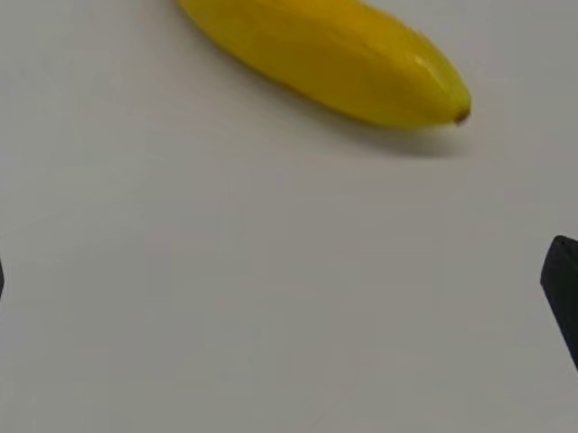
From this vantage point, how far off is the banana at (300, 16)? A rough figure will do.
26 centimetres

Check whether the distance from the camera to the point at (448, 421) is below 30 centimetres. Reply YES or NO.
YES

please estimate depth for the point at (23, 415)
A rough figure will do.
18 centimetres

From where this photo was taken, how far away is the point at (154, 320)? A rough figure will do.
20 centimetres

